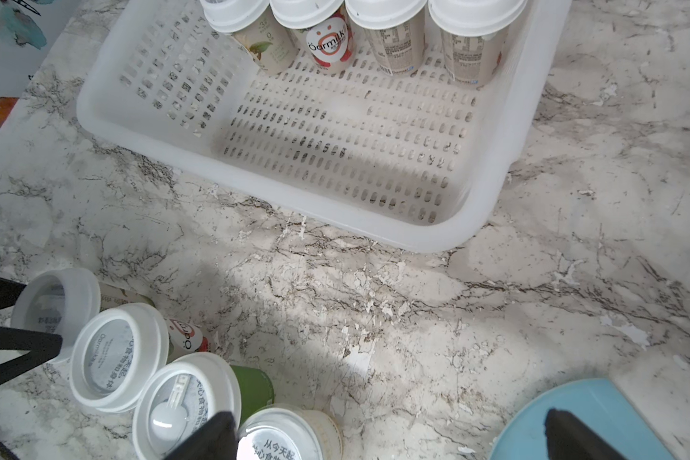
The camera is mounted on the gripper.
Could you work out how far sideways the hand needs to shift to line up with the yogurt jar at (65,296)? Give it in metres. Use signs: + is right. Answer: -0.249
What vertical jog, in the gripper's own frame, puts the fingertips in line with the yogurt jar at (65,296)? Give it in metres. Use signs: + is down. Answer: 0.052
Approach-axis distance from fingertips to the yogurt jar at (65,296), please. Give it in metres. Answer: 0.143
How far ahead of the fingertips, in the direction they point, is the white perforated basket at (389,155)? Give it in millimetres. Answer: 246
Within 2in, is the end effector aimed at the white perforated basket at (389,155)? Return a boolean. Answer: True
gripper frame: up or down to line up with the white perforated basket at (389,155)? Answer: up
